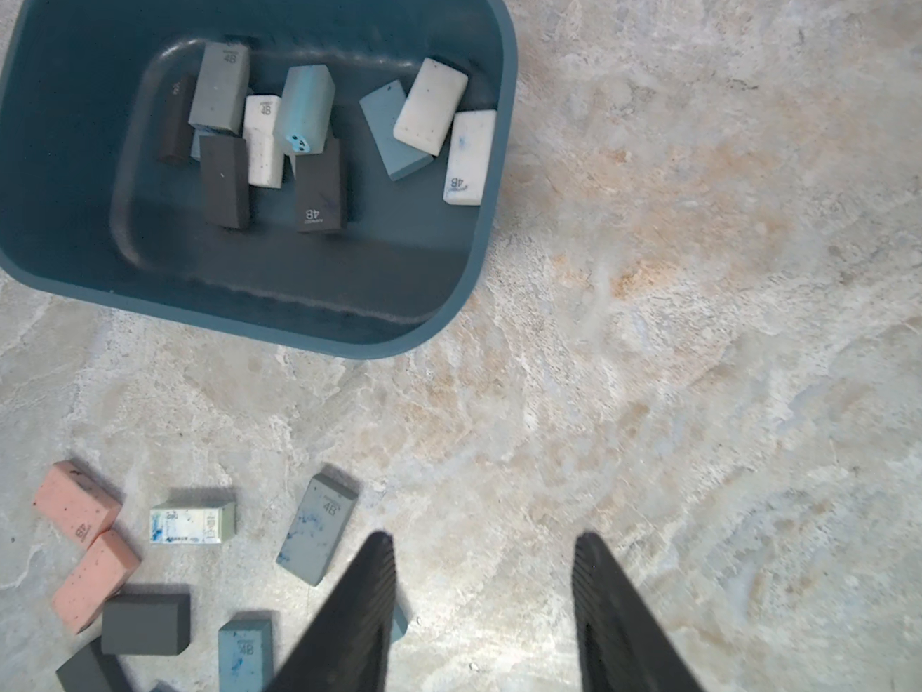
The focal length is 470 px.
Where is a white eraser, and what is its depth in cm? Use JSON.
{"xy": [441, 84], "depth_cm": 24.6}
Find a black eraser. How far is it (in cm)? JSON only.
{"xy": [146, 622], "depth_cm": 24.6}
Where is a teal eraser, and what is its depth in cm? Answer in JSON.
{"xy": [403, 160], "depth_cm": 24.8}
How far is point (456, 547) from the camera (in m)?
0.238
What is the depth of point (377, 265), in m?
0.255
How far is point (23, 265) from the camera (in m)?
0.214
